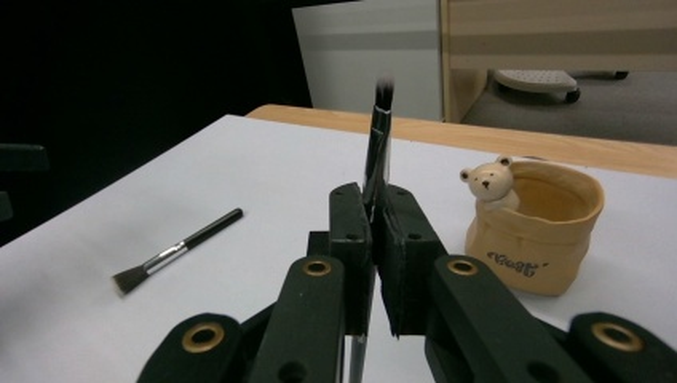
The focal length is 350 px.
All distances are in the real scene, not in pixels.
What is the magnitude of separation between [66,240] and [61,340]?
0.599ft

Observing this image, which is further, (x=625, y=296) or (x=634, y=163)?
(x=634, y=163)

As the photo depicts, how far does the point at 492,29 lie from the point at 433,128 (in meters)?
1.000

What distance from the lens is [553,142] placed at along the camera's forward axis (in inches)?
17.33

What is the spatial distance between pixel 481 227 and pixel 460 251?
0.188 ft

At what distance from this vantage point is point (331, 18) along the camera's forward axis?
61.72 inches

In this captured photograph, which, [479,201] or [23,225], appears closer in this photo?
[479,201]

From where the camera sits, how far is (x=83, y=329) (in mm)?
320

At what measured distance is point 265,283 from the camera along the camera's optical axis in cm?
32.2

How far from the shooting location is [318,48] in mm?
1691

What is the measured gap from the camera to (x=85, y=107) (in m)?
0.981

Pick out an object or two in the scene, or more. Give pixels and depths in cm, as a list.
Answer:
- bear pot [534, 227]: 22.1 cm
- flat-lying brush [176, 251]: 37.5 cm

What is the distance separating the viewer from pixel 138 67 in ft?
3.548

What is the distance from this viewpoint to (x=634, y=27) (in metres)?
1.066

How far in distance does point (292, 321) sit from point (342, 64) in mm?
1744

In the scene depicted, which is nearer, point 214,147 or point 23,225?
point 214,147

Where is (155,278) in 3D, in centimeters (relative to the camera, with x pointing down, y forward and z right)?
(9.0, 35.7, -18.8)

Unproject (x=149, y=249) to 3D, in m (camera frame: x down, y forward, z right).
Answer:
(0.068, 0.398, -0.217)
